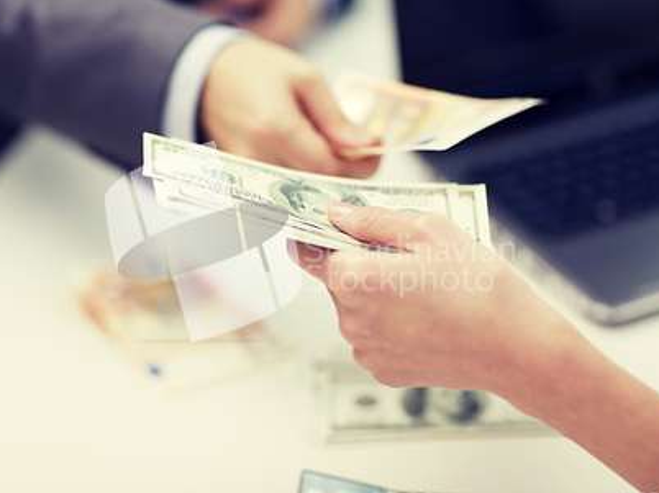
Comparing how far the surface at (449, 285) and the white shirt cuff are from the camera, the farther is the white shirt cuff.
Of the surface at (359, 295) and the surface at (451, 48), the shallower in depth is the surface at (359, 295).
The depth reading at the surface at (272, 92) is 0.37 metres.
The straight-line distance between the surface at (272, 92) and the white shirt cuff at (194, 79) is 0.05 metres.
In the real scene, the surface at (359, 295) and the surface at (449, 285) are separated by 0.03 metres, point to point.
